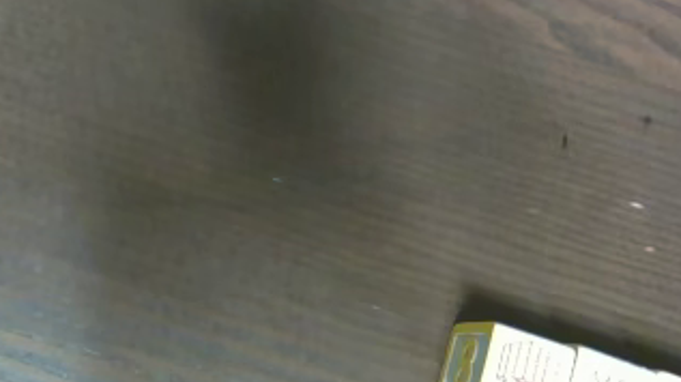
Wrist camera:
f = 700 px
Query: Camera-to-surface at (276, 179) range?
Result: 25.5 cm
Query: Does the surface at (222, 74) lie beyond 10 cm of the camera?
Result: yes
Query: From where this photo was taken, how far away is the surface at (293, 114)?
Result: 26.2 cm
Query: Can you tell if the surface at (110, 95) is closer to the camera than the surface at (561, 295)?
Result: yes
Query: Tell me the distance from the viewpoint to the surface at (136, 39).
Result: 24.9 cm
